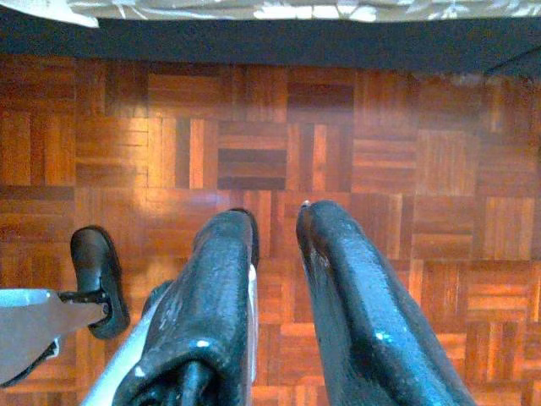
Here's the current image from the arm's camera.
Does point (309, 227) sit beyond the 0.04 meters mark from the camera? yes
Is distance camera to the floor at (406, 152) smaller than 2 meters? yes
i need the depth for point (25, 281)
(in m) Digits only. 0.662
Range to point (377, 146)? (in m) Digits only. 0.683
Which object has the greater depth, point (373, 261) or point (516, 353)? point (516, 353)
Work out how far the floor at (406, 152) is from point (373, 261). (in m) Digits only. 0.685
I need to know: is point (177, 202) over 0.3 meters from the camera? yes
What is the true 3D distance from point (377, 146) to point (25, 281)? (in m) Digits only. 0.750
